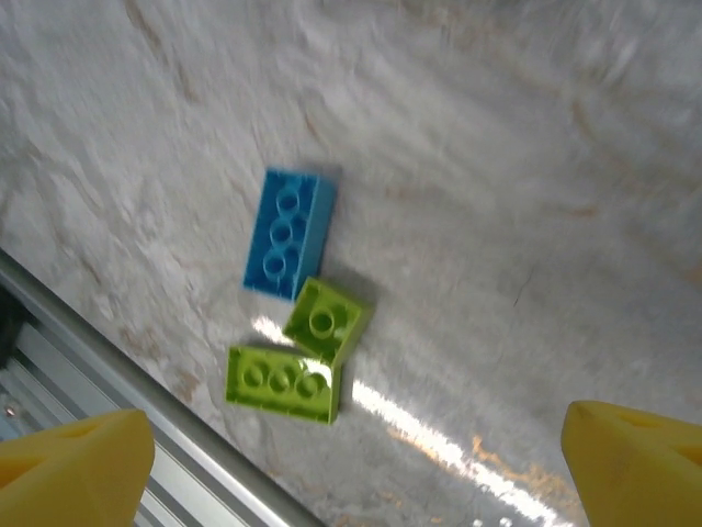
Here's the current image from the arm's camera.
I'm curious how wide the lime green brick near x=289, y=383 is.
Just about 3.4 cm.
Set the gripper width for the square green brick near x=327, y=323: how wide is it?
It measures about 3.4 cm.
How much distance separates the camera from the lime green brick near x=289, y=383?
It's 22.1 cm away.
